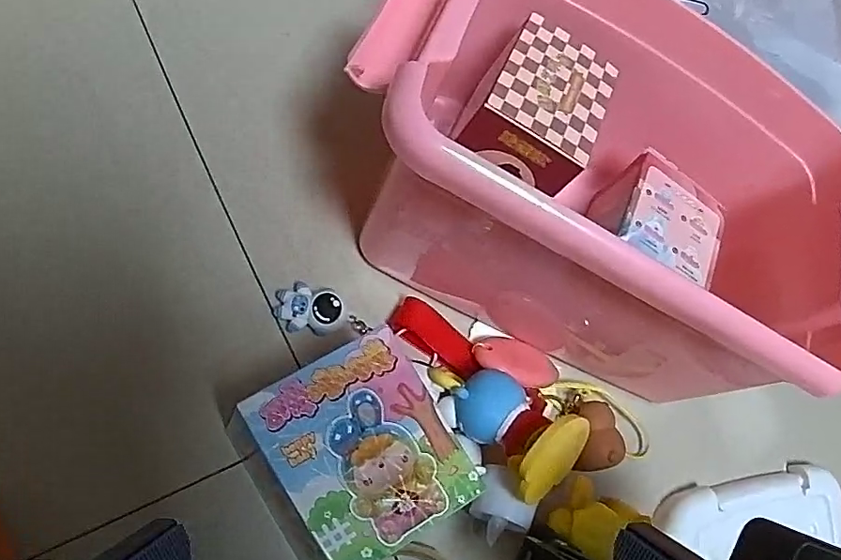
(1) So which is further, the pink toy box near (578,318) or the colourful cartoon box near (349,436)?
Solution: the pink toy box
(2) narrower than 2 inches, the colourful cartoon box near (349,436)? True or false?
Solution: false
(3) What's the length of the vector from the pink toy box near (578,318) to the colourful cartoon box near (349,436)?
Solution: 5.5 inches
